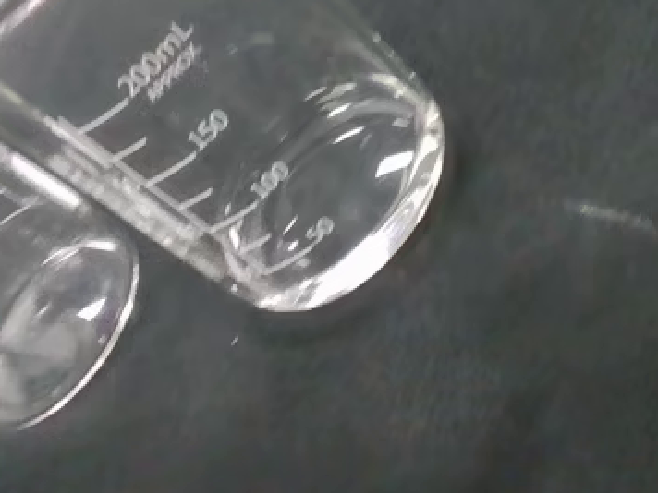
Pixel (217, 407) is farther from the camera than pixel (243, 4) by 4.0 centimetres.
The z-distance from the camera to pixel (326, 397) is 22.9 centimetres.
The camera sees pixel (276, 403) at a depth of 23.7 centimetres.
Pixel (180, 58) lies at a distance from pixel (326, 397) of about 7.5 centimetres.
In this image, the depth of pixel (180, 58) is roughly 19.8 centimetres.
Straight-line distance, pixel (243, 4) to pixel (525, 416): 9.0 centimetres.
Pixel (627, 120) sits 21.5 centimetres from the camera.
